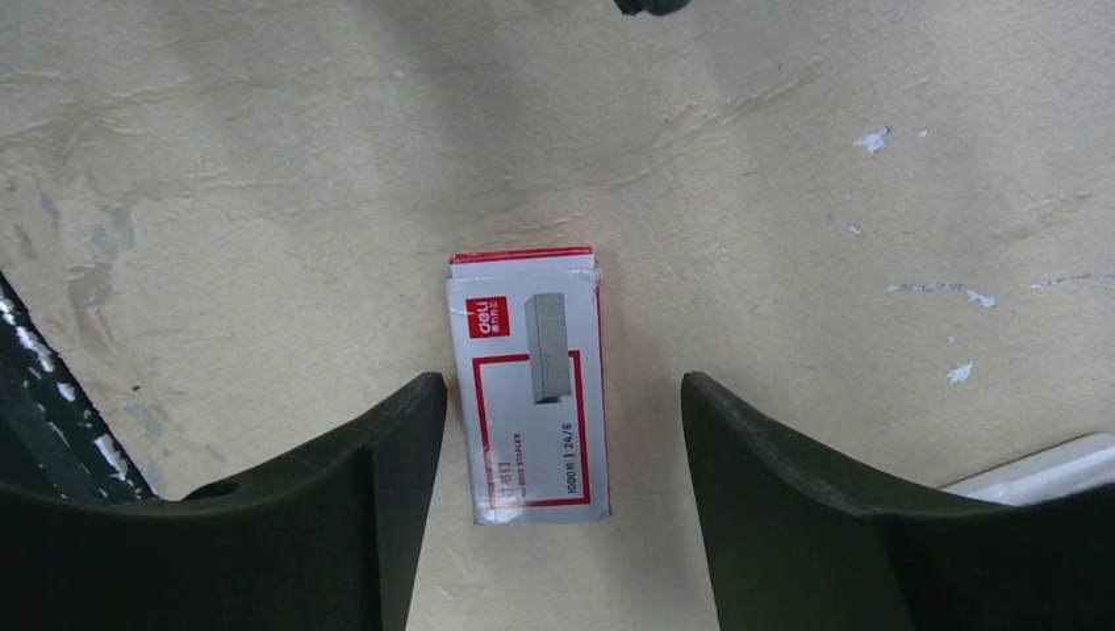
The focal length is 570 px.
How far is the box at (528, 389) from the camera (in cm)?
15.5
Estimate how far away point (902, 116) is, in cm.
14.3
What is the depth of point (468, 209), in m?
0.15
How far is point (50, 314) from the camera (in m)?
0.15
